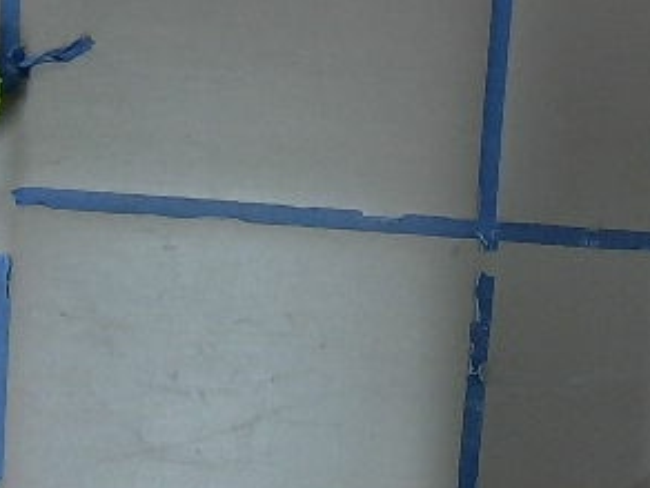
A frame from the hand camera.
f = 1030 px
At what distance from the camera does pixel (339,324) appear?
roughly 52.4 cm
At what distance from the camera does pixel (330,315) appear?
roughly 52.4 cm
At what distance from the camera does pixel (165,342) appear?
roughly 53.2 cm
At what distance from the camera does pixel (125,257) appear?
roughly 52.8 cm
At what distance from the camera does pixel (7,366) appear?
roughly 54.0 cm
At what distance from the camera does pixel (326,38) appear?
roughly 50.6 cm
